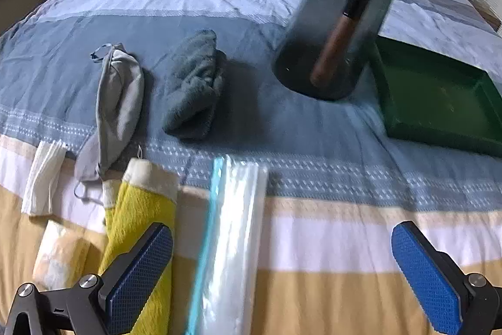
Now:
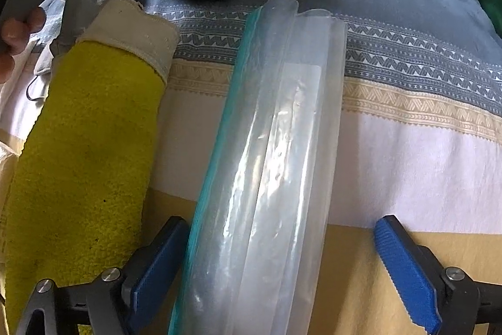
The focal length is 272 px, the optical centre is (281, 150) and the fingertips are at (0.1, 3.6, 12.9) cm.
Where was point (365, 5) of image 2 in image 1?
[283, 142]
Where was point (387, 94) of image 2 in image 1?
[289, 203]
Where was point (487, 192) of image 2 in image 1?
[350, 250]
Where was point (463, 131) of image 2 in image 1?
[335, 219]
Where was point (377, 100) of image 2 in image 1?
[283, 207]
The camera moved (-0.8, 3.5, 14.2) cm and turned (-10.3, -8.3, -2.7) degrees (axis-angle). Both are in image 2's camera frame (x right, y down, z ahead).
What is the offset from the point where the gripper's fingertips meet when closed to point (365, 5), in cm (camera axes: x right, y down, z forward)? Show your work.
In image 1: (283, 142)
Lens distortion: too large to triangulate
Depth ≈ 16.2 cm
Right of the camera ≈ 5.8 cm
Down from the camera ≈ -10.0 cm
Offset = (right, down, depth) - fingertips = (5.8, -10.0, 16.2) - (0.1, 3.6, 12.9) = (5.7, -13.6, 3.3) cm
Between the fingers? no
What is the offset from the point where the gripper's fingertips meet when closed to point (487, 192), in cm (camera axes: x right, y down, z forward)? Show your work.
In image 1: (350, 250)
Lens distortion: too large to triangulate
Depth ≈ 11.1 cm
Right of the camera ≈ 10.8 cm
Down from the camera ≈ 2.2 cm
Offset = (right, down, depth) - fingertips = (10.8, 2.2, 11.1) - (0.1, 3.6, 12.9) = (10.7, -1.4, -1.8) cm
Between the fingers? no
